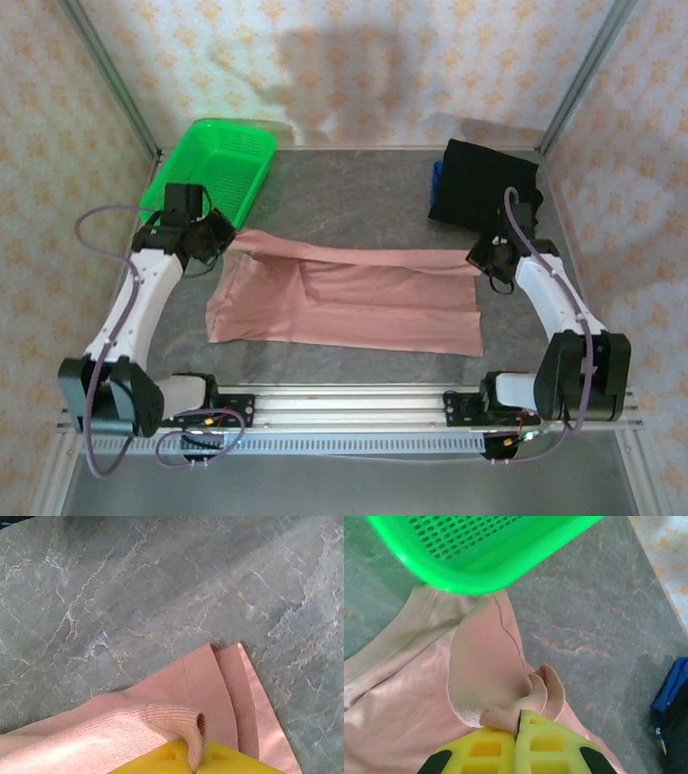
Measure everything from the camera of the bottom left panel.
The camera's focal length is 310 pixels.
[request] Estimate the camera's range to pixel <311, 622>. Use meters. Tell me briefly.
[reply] Close to 0.164 m.
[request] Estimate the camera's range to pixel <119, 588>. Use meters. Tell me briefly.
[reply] Close to 0.207 m.
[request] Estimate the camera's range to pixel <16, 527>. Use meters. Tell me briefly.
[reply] Close to 0.236 m.
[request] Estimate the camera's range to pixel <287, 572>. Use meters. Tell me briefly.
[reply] Close to 0.167 m.
